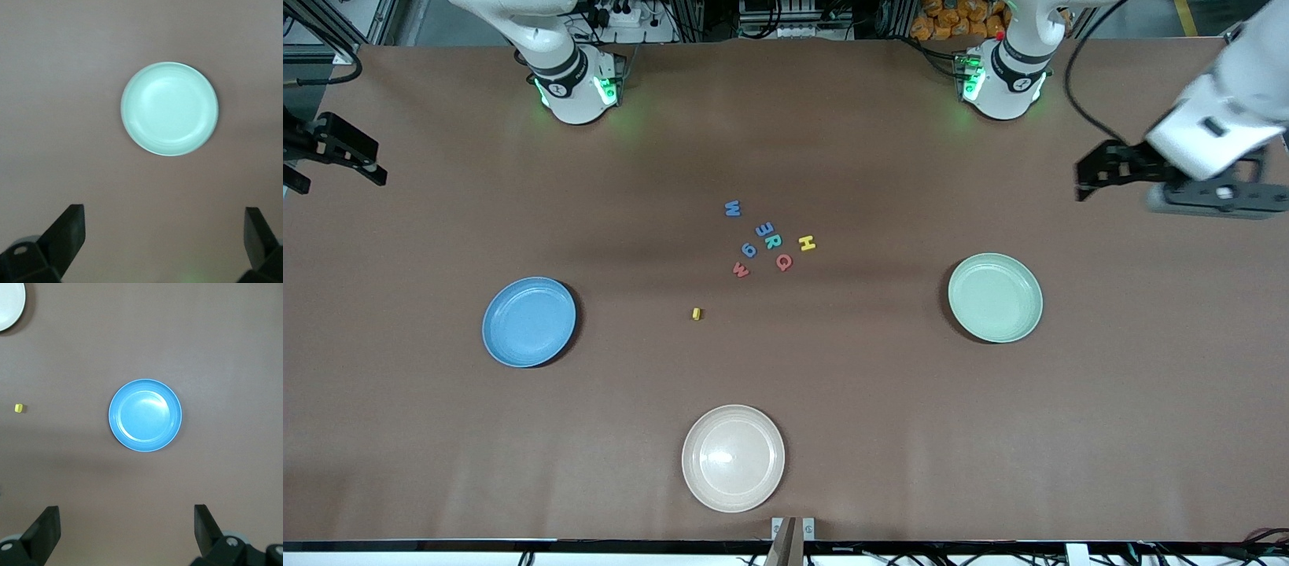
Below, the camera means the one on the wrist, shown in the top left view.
Are you pointing at the mint green plate at pixel (x=169, y=109) closely enough that the miss is under 2 centimetres? Reply YES or NO.
Answer:
NO.
camera to the mint green plate at pixel (x=169, y=109) distance pls
Answer:
59.1 centimetres.
